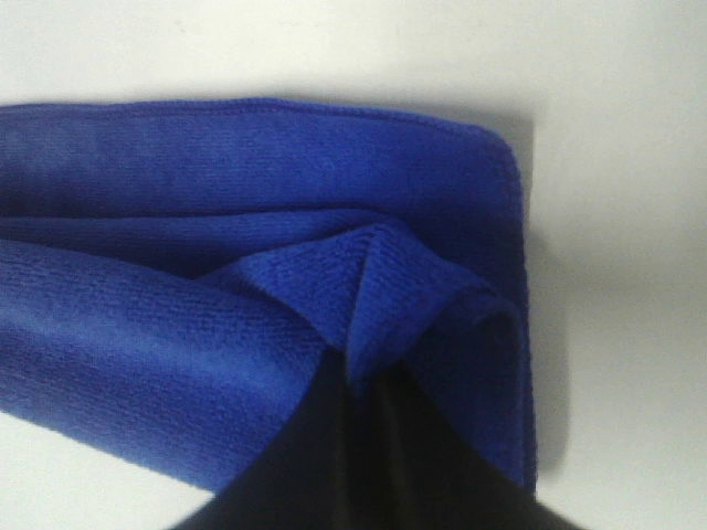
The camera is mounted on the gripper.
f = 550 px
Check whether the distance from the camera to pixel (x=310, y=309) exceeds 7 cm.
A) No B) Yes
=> B)
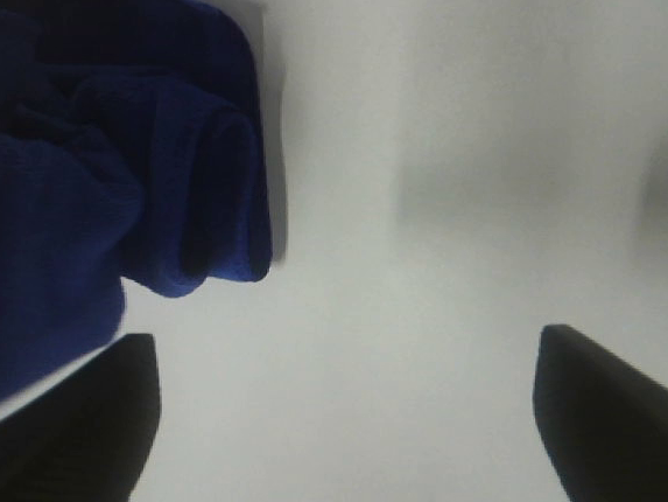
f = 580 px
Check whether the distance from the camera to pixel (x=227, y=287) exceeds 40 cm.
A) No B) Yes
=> A)
